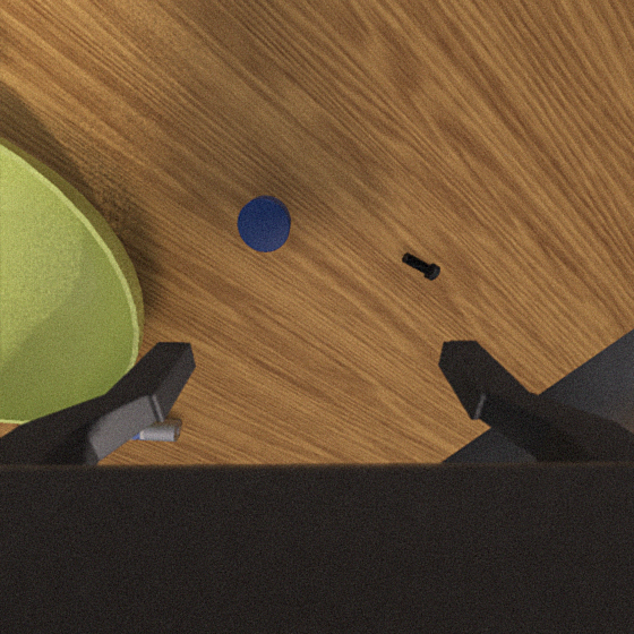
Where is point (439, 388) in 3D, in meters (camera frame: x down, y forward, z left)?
(0.070, 0.287, -0.120)

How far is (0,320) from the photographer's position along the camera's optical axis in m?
0.224

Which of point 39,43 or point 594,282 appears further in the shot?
point 594,282

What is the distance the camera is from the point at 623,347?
0.339 metres

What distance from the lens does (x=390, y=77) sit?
0.565 feet

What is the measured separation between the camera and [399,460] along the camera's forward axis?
1.100ft

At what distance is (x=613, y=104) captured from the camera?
18.3 cm

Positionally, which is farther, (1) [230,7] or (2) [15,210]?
(2) [15,210]

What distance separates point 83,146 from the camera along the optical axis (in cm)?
18.2

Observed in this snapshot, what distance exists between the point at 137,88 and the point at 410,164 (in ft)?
0.556

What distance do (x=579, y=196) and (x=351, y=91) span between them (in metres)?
0.174

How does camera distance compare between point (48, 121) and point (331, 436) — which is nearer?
point (48, 121)

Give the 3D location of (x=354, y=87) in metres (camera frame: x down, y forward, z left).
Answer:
(-0.135, 0.174, -0.022)

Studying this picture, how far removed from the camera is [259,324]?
24.6 centimetres

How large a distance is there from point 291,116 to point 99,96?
0.365 ft

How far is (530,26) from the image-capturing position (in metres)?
0.164

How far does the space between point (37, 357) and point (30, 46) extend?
0.200 m
